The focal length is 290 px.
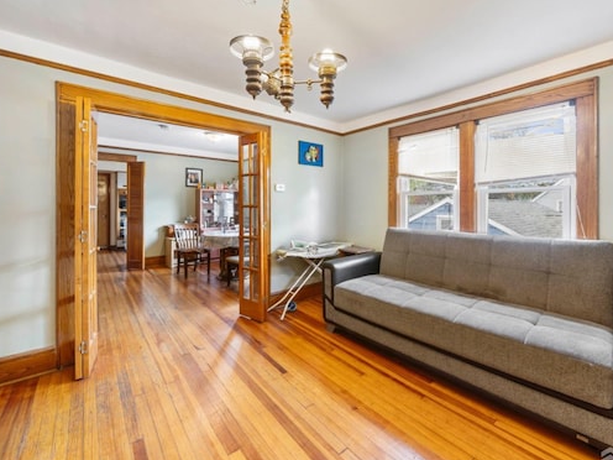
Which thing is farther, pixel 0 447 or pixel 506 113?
pixel 506 113

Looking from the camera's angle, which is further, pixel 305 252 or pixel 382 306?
pixel 305 252

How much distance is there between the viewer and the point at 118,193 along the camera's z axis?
8.53 m

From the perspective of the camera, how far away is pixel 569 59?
6.69 feet

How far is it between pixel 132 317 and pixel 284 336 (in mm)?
1852

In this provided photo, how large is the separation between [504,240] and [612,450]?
4.85 feet

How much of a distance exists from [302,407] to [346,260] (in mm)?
1511

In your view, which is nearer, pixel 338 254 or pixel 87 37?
pixel 87 37

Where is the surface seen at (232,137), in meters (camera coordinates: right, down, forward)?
(-1.26, -1.66, 5.26)

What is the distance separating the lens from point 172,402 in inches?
77.9

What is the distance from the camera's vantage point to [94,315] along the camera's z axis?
254 centimetres

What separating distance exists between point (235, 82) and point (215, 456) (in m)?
2.97

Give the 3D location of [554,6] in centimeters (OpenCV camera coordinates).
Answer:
(152, -136, 154)

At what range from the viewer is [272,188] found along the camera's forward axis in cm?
366

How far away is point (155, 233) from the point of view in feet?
20.9

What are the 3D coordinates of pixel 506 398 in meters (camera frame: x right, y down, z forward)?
(1.21, 1.01, 1.62)

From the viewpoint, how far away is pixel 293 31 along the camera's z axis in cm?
199

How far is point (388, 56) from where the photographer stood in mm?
2243

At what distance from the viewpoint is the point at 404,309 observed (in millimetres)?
2158

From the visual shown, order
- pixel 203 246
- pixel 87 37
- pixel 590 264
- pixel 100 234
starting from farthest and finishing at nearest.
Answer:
pixel 100 234 > pixel 203 246 > pixel 87 37 > pixel 590 264

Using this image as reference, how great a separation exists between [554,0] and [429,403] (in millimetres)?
2575

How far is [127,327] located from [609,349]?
3.90 meters

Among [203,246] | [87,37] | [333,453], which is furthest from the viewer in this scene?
[203,246]
